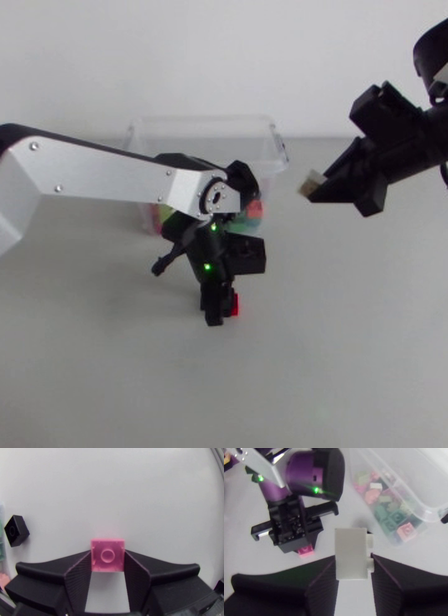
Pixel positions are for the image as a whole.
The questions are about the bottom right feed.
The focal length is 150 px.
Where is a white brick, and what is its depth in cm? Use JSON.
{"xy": [351, 552], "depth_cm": 10.1}
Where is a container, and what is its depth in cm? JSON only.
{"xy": [429, 481], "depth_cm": 34.2}
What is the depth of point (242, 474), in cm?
45.2
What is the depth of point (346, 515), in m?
0.374
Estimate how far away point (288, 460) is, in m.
0.159
